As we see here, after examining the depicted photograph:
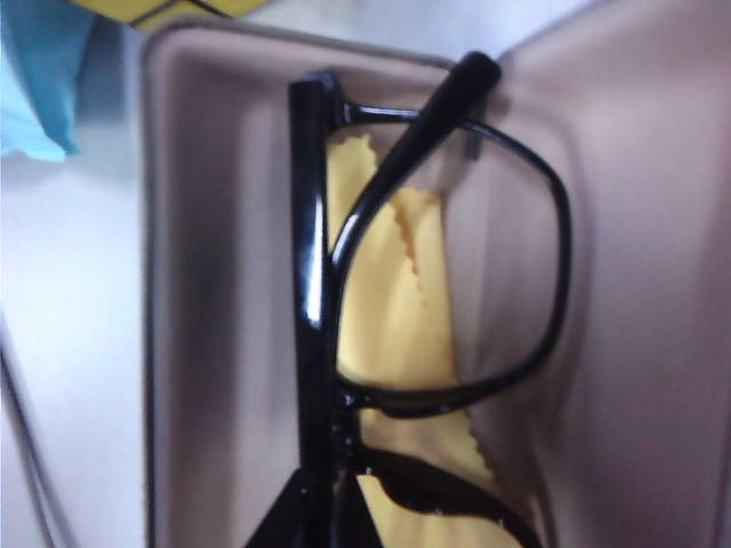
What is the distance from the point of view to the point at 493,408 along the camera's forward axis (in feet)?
0.386

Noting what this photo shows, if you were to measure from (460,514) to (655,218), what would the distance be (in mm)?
74

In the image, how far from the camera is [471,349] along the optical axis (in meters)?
0.116

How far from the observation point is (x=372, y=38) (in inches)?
4.88

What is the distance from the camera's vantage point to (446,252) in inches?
4.47

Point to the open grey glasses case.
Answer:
[217,284]

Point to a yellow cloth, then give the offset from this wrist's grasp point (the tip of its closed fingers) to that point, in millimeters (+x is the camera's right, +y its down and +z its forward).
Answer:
(388, 308), offset (12, -30, 11)

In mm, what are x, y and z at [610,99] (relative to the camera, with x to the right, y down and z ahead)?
(48, -35, 104)

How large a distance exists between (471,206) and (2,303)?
6.70 inches

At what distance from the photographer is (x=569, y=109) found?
10.7 centimetres

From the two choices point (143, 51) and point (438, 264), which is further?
point (143, 51)

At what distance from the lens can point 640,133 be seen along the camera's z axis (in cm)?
10.3

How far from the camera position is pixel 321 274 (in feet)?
0.281

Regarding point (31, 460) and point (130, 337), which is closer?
point (130, 337)

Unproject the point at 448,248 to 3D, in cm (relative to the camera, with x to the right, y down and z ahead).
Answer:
(1.7, -0.5, 11.4)

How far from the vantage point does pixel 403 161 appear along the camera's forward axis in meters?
0.099

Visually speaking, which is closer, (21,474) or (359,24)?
(359,24)

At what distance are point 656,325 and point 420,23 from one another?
83 mm

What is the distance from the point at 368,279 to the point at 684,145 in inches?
2.61
